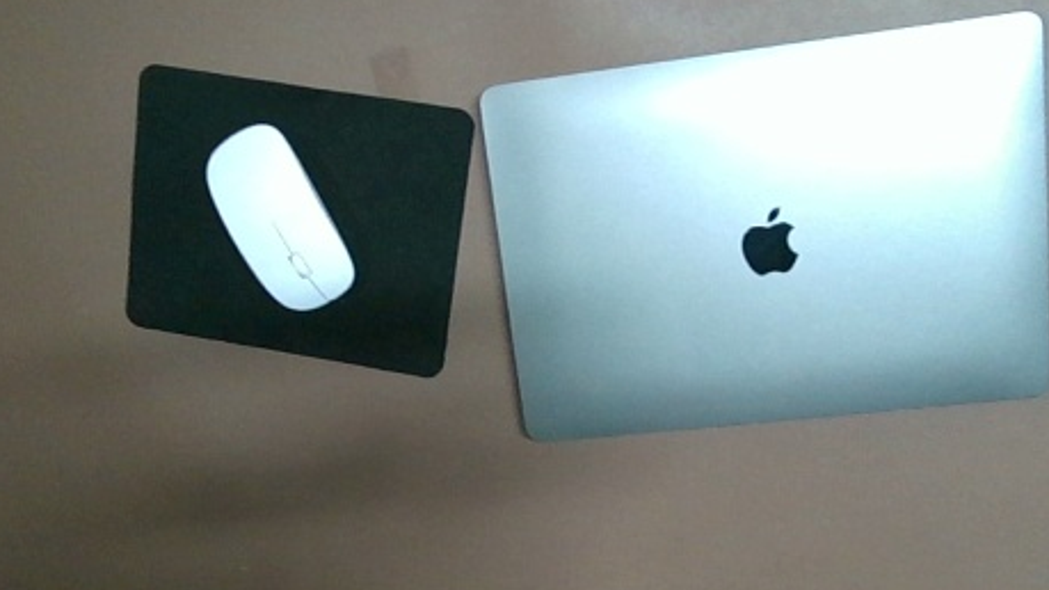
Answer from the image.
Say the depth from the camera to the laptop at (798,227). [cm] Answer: 50
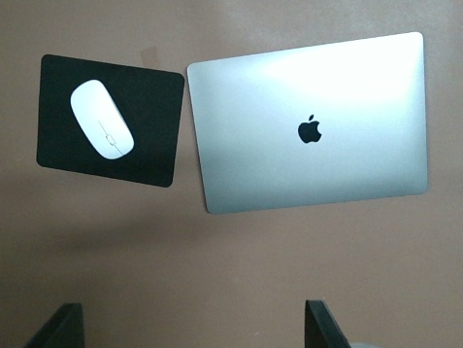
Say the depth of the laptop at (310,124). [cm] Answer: 50
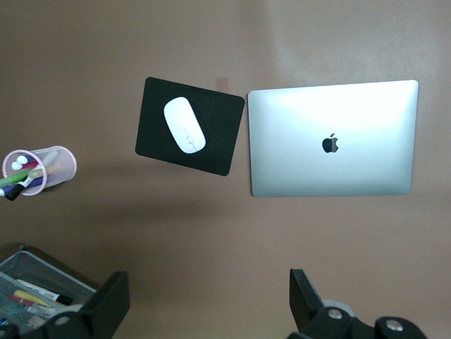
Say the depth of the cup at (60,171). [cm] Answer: 57
